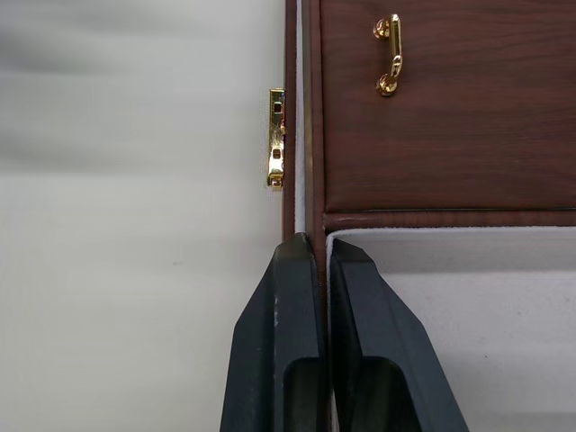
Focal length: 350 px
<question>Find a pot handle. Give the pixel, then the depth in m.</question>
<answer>not in the image</answer>
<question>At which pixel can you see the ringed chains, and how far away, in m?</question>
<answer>not visible</answer>
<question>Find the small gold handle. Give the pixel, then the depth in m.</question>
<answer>(x=391, y=54), 0.097m</answer>
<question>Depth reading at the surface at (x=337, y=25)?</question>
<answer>0.098m</answer>
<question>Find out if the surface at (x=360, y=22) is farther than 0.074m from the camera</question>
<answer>yes</answer>
